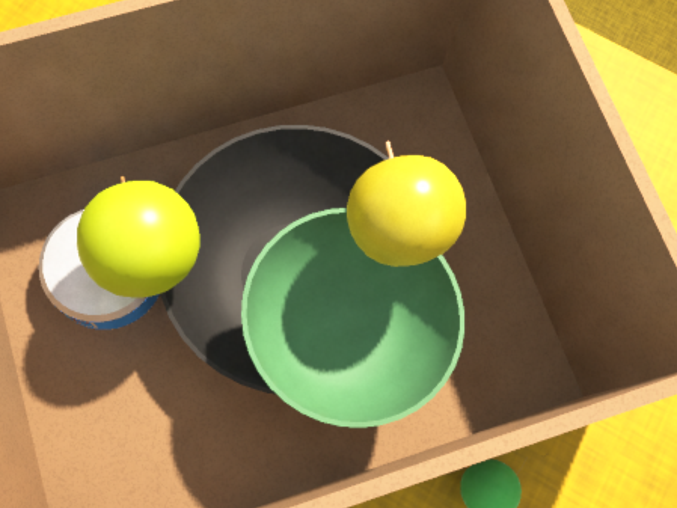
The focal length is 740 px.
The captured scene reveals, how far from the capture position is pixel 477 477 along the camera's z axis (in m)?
0.49

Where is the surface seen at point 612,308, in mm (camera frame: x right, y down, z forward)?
(170, 34, 472)

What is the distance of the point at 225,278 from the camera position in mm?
539

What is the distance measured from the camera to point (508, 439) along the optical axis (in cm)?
36.4

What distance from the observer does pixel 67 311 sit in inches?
19.43

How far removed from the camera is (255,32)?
47.8 cm

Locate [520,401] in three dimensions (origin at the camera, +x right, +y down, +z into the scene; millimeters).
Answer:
(131, 107, 540)

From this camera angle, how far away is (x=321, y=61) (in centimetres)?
54.2

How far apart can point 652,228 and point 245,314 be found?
229mm

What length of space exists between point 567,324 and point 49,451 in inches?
14.81

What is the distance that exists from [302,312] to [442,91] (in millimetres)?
238

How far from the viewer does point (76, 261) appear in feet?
1.65

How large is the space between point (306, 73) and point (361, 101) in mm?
66

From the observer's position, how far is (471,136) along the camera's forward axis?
0.60m

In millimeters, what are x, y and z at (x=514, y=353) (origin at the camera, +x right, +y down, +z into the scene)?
(129, 73, 550)

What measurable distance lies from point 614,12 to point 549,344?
135.9cm

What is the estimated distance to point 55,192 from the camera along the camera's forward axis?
552 millimetres
